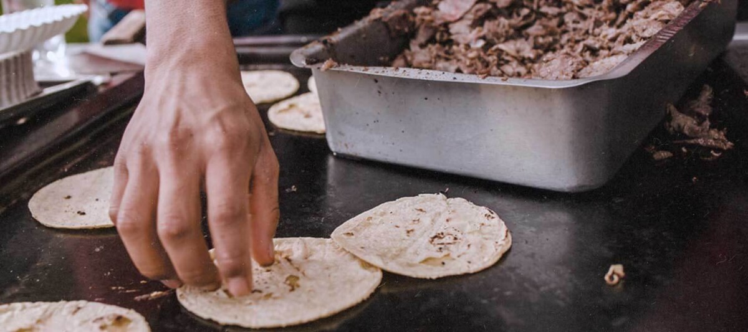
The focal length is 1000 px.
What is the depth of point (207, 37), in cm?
65.6
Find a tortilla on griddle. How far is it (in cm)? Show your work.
Location: (290, 287)
Endpoints: (188, 309), (378, 269)
Apparent size = √((378 - 188)² + (309 - 269)²) = 194 px
Real size ≈ 13.5 cm
Depth = focal length × real size / apparent size = 1000 × 13.5 / 194 = 69.6 cm
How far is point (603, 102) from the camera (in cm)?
73.7
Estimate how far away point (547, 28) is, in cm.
97.2
